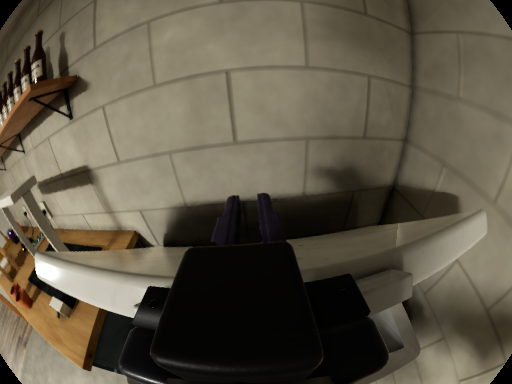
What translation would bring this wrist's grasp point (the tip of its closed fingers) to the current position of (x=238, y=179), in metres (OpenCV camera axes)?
(-0.046, -0.048, 0.382)

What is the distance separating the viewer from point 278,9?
0.945 ft

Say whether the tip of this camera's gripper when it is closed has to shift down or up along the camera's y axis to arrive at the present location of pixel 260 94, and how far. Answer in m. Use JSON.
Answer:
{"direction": "up", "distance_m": 0.257}

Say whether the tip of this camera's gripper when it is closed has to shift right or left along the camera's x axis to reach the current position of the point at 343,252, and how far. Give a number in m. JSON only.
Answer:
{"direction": "right", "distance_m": 0.116}

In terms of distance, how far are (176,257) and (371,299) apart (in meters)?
0.32

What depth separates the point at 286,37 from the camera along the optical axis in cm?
33.4

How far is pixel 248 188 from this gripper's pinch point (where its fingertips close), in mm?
402

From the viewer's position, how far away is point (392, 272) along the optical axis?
0.419ft

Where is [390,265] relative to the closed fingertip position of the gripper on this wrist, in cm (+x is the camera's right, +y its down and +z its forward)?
(14.4, 6.5, -2.8)

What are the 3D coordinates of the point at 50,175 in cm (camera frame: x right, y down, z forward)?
(-97.6, -7.8, 46.3)

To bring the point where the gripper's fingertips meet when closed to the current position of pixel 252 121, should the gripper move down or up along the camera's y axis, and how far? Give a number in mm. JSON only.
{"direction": "up", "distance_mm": 196}

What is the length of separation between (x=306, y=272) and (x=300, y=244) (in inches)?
10.43

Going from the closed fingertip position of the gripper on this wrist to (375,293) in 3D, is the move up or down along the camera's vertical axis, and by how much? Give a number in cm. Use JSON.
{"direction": "down", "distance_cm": 6.9}

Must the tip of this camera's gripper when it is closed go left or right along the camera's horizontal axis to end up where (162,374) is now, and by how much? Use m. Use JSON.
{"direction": "left", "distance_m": 0.018}

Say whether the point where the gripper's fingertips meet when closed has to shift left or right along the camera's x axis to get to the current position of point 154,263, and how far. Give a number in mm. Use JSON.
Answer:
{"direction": "left", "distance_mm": 143}

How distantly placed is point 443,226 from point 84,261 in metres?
0.54

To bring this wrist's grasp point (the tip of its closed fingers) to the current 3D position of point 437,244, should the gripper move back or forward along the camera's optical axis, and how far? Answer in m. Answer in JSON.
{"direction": "back", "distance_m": 0.027}

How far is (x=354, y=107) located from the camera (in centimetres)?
43.8

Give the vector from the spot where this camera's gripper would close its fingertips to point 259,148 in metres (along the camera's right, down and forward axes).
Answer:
(0.016, -0.131, 0.332)

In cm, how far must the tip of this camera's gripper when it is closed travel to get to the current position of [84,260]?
27.3
